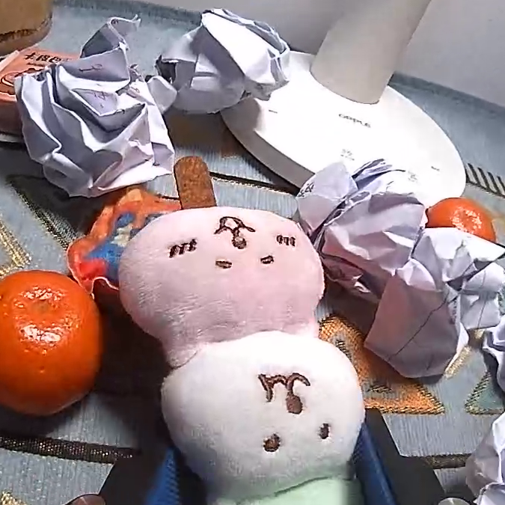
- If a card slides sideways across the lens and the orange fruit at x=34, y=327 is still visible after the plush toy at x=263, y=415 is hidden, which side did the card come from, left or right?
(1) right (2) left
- 1
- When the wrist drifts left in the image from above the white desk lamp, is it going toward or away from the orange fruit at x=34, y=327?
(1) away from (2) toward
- 2
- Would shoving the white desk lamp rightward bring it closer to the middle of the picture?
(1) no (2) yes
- 1
